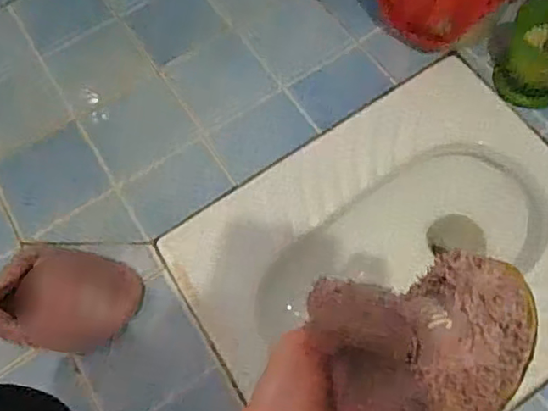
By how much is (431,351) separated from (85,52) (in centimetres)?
84.3

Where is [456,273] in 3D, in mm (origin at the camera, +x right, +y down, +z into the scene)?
(105, 39, 331)

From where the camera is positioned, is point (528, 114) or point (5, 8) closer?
point (528, 114)

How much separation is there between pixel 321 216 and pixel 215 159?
179 millimetres

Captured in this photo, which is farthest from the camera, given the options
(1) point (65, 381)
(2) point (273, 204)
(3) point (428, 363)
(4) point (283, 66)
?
(4) point (283, 66)

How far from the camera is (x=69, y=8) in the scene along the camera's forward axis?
99.7cm

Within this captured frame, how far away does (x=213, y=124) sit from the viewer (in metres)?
0.878

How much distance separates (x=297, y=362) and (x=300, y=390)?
0.044ft

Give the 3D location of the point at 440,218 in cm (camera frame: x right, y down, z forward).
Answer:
(27.6, 2.0, 94.5)

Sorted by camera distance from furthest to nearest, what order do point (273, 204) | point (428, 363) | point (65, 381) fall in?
point (273, 204) > point (65, 381) > point (428, 363)

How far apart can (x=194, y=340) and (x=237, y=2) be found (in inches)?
22.62

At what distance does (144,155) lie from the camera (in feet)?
2.856

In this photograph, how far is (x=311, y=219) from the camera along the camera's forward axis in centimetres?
81.5

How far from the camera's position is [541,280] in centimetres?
77.6

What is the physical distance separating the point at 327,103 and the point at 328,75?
0.179 ft

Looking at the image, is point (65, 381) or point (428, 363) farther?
point (65, 381)

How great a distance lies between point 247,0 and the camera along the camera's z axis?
98.6 cm

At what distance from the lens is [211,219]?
32.20 inches

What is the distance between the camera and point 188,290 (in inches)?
30.76

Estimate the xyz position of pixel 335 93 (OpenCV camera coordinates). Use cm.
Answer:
(9.7, -17.7, 88.9)

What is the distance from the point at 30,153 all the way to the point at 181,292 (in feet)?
1.073

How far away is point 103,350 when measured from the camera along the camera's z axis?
2.486 feet

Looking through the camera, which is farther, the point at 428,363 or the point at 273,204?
the point at 273,204
